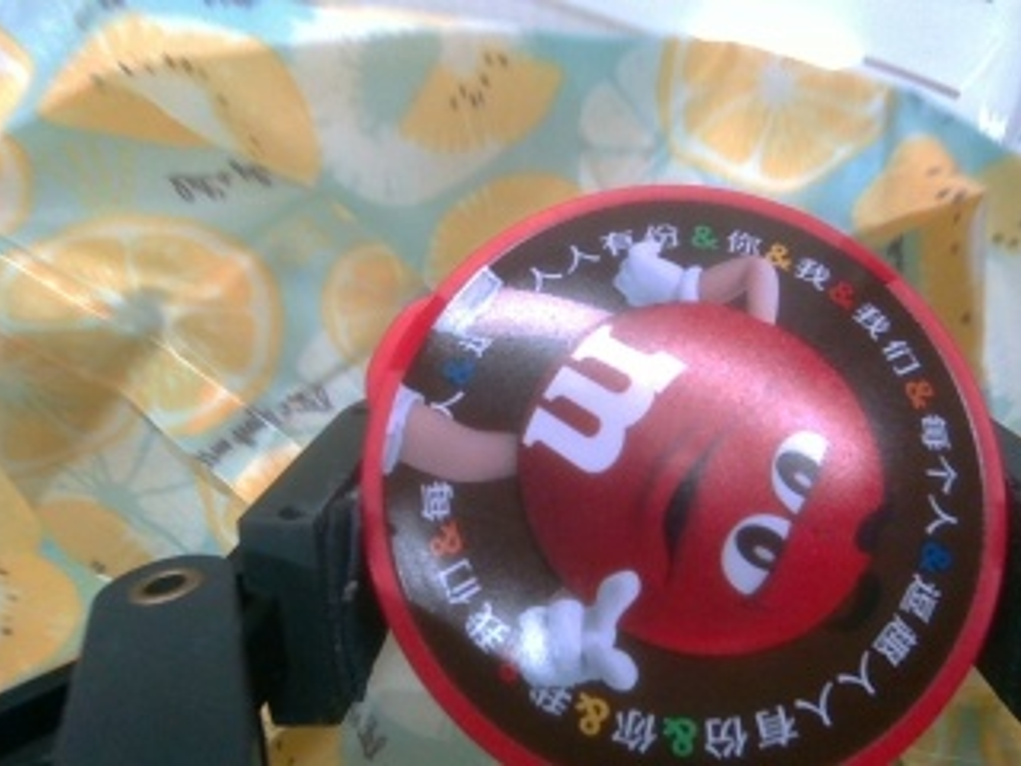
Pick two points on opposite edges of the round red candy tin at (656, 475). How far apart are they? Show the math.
Physical size ≈ 6.7 cm
Opposite edges: (365, 475), (1000, 475)
Size in the image = 1000 - 365 = 635 px
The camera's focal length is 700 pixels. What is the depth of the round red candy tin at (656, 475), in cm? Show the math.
Depth = focal length · physical size / size in the image = 700 · 6.7 / 635 = 7.4 cm
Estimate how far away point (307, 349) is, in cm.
15.3
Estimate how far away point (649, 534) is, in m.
0.07
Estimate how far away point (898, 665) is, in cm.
6.8
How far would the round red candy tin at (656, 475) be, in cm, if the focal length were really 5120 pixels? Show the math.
Depth = focal length · physical size / size in the image = 5120 · 6.7 / 635 = 54.0 cm
